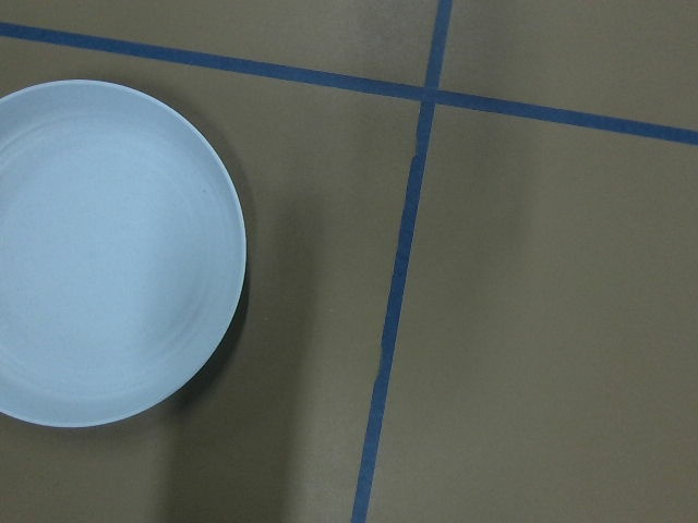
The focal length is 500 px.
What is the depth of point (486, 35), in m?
0.362
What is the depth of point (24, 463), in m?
0.354
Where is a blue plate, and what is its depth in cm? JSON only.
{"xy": [109, 251], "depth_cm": 35.5}
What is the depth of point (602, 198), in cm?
35.8
